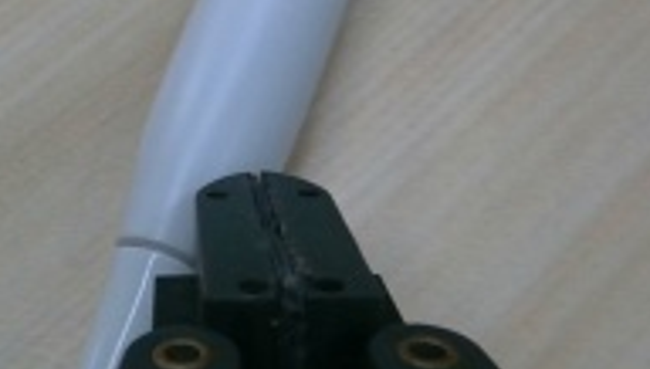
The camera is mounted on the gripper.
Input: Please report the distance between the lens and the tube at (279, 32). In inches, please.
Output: 4.7
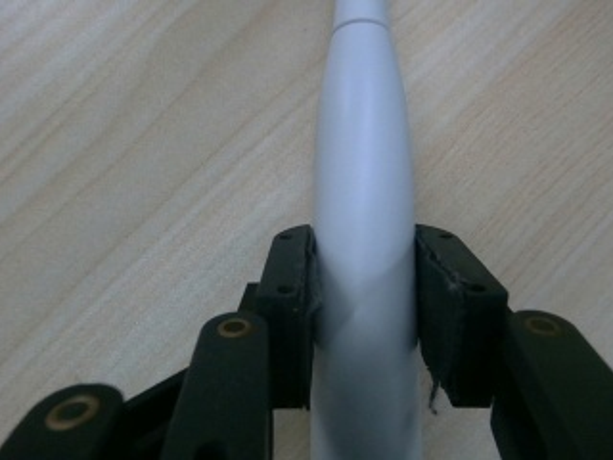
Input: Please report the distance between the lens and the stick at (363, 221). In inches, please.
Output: 3.4
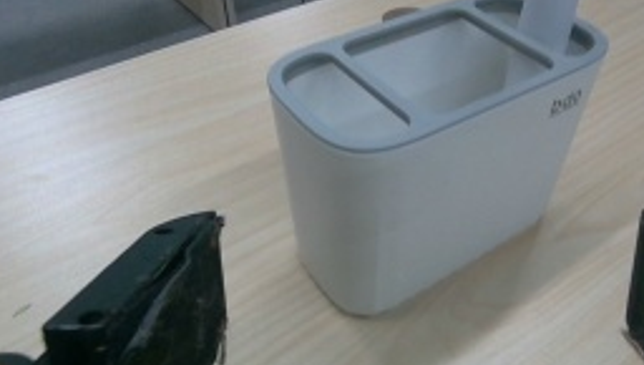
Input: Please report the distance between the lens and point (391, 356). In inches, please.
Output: 10.0
